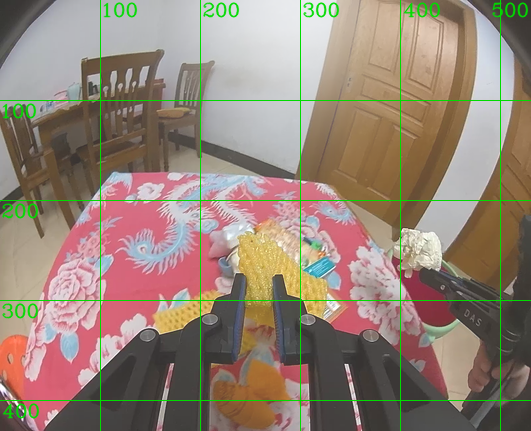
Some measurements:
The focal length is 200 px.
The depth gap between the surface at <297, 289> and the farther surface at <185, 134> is 67.1 in.
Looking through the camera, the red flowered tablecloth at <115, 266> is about 8.8 in away.
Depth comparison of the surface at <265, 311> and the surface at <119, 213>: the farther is the surface at <119, 213>.
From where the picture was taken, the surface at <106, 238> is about 10.0 in away.
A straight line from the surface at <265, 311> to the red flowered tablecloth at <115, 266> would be 8.9 in long.
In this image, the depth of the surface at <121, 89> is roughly 23.7 in.
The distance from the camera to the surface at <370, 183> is 56.5 in.
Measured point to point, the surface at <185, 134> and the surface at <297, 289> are 83.8 in apart.
